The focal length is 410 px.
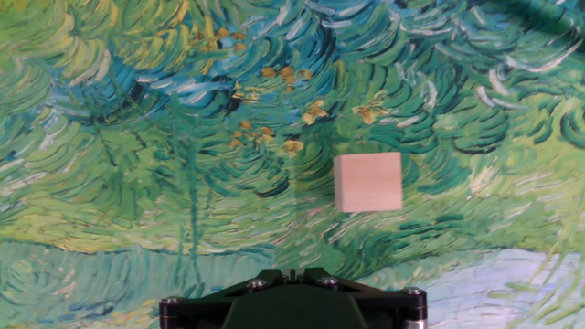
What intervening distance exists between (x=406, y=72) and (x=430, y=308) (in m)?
0.275

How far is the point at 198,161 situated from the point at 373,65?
229mm

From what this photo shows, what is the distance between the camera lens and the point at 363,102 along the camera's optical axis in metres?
0.478

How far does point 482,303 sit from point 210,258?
0.320 meters

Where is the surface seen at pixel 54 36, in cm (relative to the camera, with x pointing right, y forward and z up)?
(-27.0, 46.2, 15.0)

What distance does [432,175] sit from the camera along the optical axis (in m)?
0.482

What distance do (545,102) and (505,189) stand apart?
0.113 meters

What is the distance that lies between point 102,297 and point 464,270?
1.361ft

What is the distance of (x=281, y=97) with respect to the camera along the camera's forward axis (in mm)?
475

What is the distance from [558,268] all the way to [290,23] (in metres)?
0.426

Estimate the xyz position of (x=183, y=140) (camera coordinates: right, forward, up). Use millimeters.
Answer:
(-128, 468, 34)

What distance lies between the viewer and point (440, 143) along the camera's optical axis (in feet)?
1.584

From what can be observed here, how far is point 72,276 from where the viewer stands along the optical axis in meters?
0.464

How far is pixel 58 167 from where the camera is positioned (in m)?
0.462

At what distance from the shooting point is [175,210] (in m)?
0.469

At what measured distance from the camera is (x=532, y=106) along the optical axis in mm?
487

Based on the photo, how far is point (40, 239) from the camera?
462 millimetres

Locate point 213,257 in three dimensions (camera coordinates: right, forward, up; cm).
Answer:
(-9.4, 47.0, -9.9)
